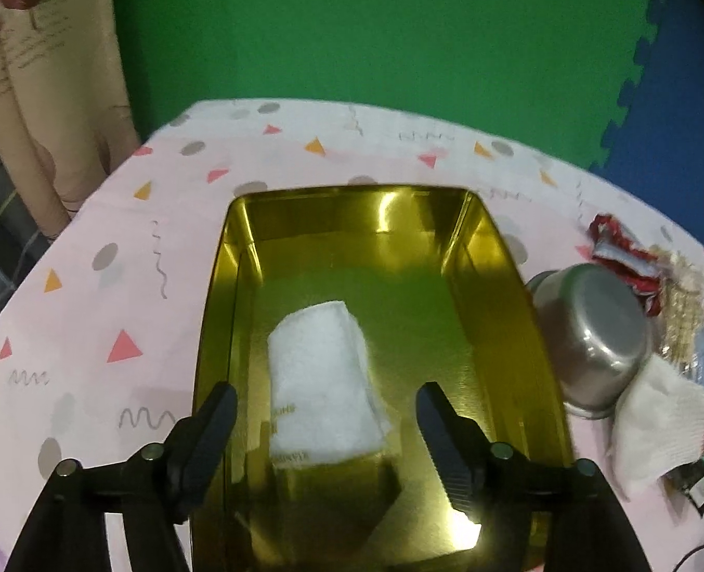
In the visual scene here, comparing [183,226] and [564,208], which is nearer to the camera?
[183,226]

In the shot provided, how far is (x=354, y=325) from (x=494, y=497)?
117 mm

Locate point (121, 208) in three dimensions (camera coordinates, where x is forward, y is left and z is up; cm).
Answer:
(26.4, 23.7, 8.5)

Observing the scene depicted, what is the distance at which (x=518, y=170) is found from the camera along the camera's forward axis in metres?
0.318

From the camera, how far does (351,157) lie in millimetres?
309

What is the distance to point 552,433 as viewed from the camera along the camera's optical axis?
126 mm

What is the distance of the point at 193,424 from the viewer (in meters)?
0.081

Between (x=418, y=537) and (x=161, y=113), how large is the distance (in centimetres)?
67.9

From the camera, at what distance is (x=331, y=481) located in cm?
14.5

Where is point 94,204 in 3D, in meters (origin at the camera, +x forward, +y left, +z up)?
(0.271, 0.292, 0.100)

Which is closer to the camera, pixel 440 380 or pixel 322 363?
pixel 322 363

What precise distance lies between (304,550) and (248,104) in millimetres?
499

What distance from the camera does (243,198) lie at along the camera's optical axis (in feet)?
0.652

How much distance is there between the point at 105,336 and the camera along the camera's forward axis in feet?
0.597

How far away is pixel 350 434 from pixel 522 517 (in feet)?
0.316

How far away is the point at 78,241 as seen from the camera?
0.238m

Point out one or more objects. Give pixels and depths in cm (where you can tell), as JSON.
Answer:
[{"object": "steel bowl", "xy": [588, 336], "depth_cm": 16.0}, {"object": "white cloth", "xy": [656, 429]}, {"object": "rolled white towel", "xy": [323, 382], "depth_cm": 14.7}, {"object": "gold metal tray", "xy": [495, 284], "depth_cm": 19.0}]

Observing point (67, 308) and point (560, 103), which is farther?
point (560, 103)
